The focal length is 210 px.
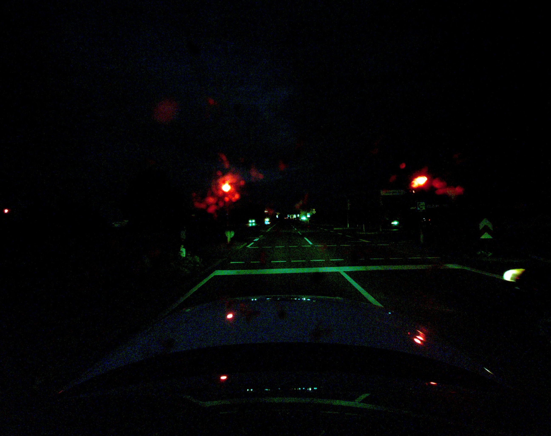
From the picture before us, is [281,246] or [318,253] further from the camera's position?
[281,246]

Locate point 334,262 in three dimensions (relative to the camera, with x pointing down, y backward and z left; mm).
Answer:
(1512, -6972, -1877)

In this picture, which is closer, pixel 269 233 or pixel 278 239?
pixel 278 239

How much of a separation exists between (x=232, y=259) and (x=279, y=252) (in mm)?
2269

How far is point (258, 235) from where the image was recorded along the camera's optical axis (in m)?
18.2

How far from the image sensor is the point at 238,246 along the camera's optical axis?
1085 cm

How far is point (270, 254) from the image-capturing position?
8569mm

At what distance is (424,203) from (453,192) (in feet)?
6.19

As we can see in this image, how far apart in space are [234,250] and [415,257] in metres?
7.44

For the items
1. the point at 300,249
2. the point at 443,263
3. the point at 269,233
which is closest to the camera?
the point at 443,263

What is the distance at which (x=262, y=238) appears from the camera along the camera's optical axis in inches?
607

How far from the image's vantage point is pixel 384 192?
18682 millimetres

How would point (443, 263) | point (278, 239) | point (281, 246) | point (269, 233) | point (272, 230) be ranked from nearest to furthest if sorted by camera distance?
point (443, 263) → point (281, 246) → point (278, 239) → point (269, 233) → point (272, 230)

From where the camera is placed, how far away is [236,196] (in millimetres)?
12031

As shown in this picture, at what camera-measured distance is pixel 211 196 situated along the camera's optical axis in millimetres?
36829

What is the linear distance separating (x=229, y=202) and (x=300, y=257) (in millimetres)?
5862

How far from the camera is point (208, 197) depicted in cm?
3683

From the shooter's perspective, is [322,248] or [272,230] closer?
[322,248]

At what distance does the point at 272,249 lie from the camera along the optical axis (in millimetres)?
10191

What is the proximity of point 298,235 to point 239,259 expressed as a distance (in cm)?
1003

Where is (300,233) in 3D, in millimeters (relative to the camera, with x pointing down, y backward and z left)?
(1605, -20046, -2070)

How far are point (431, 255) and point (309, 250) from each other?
4.70 metres

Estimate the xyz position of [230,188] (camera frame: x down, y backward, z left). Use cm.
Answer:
(-164, -1225, 289)
